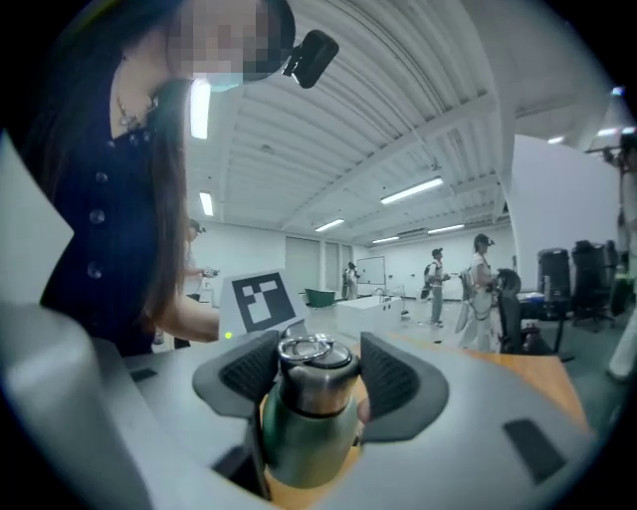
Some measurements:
### More than 9m between the camera and the point at (402, 250)? (Y/N)
N

### What's farther from the viewpoint: the point at (398, 316) or the point at (318, 217)? Use a full sentence.
Of the point at (398, 316) and the point at (318, 217), the camera is farther from the point at (318, 217).

### The point at (249, 145) — depth? Report lengths in m. Use a full sentence.
In camera coordinates, the point at (249, 145) has a depth of 1.67m.

